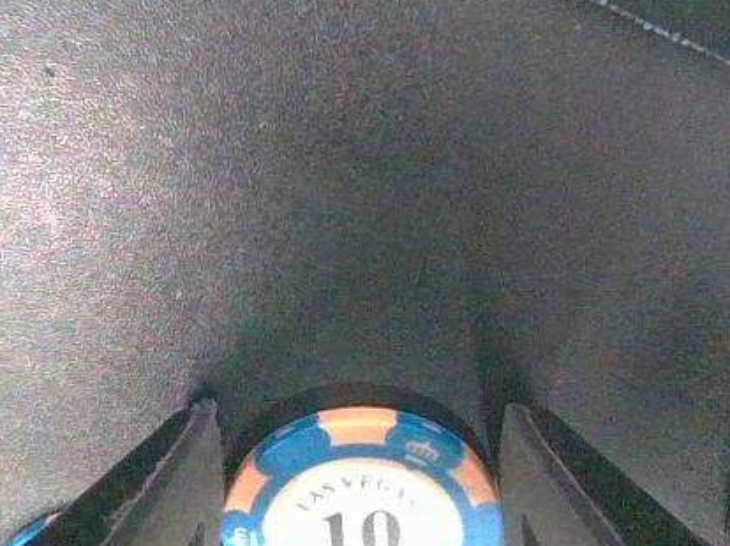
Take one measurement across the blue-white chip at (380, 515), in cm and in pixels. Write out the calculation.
Actual span ~ 3.7 cm
Endpoints: (224, 515), (499, 515)
Span in pixels = 499 - 224 = 275 px
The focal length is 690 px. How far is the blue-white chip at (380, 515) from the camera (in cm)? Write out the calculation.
Distance from the camera = focal length * actual span / span in pixels = 690 * 3.7 / 275 = 9.3 cm
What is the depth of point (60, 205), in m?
0.084
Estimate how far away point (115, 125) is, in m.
0.080
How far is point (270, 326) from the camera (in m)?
0.090
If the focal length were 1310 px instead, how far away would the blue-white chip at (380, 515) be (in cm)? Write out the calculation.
Distance from the camera = focal length * actual span / span in pixels = 1310 * 3.7 / 275 = 17.6 cm
